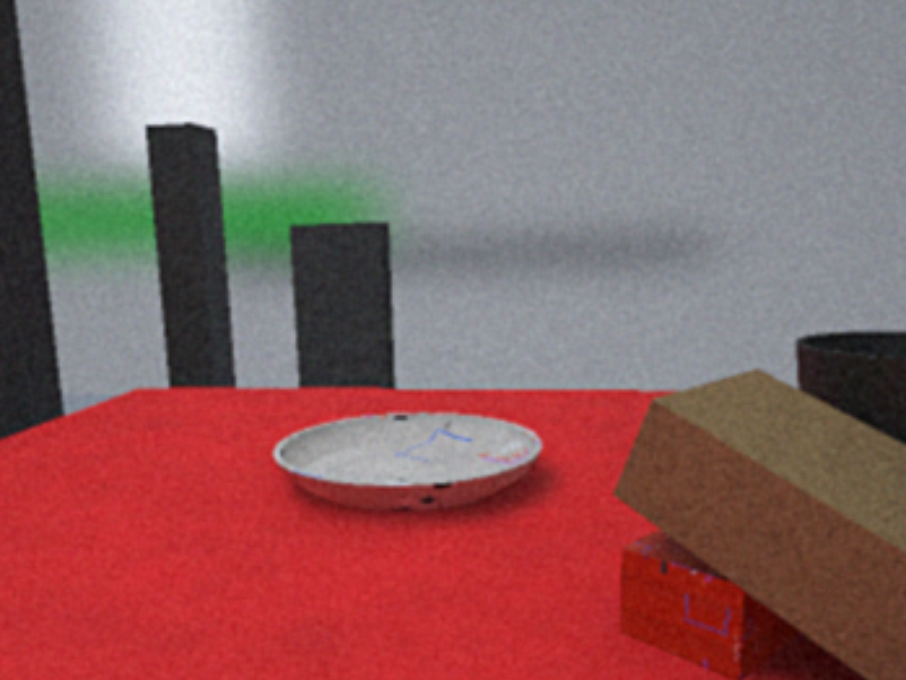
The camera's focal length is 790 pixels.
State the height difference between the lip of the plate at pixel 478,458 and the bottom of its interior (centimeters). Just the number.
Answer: 1.9
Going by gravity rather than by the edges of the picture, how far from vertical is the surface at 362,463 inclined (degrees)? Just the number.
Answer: 90
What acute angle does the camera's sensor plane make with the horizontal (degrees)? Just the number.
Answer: 82
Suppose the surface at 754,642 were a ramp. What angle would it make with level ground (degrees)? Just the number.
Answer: 90
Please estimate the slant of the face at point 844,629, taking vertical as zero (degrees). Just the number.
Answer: 0
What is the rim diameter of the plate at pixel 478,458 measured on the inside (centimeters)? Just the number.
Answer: 18.2
